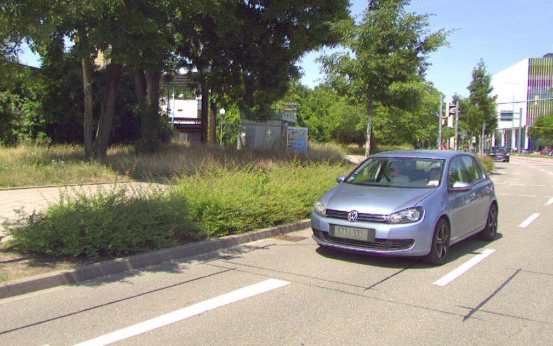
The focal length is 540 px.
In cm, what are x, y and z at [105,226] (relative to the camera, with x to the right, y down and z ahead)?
(-220, 67, 678)

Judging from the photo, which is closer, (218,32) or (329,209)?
(329,209)

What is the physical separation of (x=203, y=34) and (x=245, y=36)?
1485mm

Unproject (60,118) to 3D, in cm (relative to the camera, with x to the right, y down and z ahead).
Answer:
(-1145, -274, 2740)

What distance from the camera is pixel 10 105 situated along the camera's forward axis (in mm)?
26552

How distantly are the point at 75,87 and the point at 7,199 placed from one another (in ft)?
55.7

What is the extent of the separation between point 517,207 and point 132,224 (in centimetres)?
1094

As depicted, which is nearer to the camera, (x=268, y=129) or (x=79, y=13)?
(x=79, y=13)

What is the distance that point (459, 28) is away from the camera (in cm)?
1535

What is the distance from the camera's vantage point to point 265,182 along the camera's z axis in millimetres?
9768

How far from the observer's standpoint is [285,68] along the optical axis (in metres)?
20.8

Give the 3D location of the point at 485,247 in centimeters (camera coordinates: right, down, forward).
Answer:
(308, 106, 899)

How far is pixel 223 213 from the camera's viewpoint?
28.1ft

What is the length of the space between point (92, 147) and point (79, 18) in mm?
13554

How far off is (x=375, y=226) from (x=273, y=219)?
2.98 m

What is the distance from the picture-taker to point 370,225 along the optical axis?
7407 millimetres

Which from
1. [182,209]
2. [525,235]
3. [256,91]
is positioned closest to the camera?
[182,209]

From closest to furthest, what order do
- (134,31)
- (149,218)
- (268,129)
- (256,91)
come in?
(149,218) → (134,31) → (256,91) → (268,129)

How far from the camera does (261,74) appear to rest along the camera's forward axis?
851 inches

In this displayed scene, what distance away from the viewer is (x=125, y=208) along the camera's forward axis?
7.41 metres

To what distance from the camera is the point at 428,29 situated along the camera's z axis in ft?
52.8

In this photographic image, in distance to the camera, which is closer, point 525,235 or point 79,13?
point 79,13

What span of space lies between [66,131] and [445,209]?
24.0 metres
